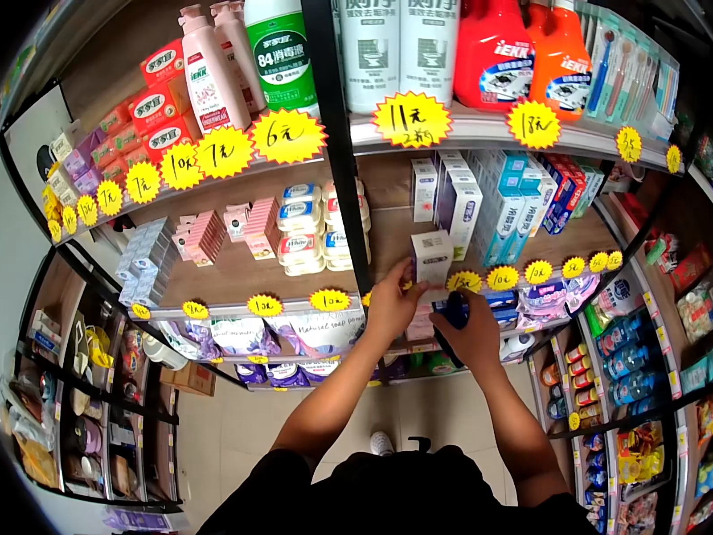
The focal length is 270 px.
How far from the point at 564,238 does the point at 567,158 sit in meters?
0.26

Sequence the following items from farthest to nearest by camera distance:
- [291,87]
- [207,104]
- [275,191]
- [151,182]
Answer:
[275,191], [151,182], [207,104], [291,87]

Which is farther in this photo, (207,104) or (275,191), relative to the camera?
(275,191)

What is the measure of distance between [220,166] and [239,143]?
0.05m

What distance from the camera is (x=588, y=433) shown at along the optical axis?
79.0 centimetres

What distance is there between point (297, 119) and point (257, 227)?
45.6 cm

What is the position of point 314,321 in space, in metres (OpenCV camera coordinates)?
(-0.134, 0.170, 0.851)

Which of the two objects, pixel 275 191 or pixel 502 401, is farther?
pixel 275 191

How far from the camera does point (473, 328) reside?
402 millimetres

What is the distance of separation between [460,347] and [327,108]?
0.39m

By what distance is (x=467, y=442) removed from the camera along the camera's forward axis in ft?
4.18

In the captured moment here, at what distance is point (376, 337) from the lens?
39.7 cm

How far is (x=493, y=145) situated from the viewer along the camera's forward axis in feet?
1.45

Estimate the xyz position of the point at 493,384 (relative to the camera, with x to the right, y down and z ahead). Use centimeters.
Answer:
(21.0, 18.4, 35.8)

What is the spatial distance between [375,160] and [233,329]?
77.6 cm

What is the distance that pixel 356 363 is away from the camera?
39.0 cm

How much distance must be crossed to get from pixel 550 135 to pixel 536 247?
1.630 ft

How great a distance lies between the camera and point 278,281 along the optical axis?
2.352 ft

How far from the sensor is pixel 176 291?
760 mm

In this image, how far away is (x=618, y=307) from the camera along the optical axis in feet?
2.45

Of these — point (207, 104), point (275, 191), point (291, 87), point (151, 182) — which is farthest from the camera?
point (275, 191)

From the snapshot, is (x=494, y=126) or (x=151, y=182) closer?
(x=494, y=126)

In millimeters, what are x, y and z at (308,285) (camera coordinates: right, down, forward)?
(-125, 47, 699)
